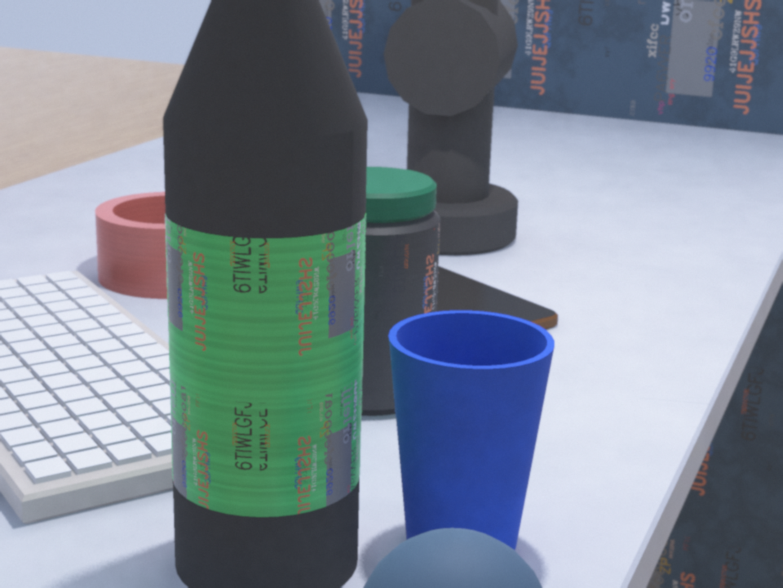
The keyboard at pixel 78,399 sits 656 millimeters from the camera.
The cup at pixel 467,418 sits 512 millimeters from the camera.
The point at 102,476 sits 582 millimeters from the camera.
The point at 170,504 sits 588 millimeters from the camera.
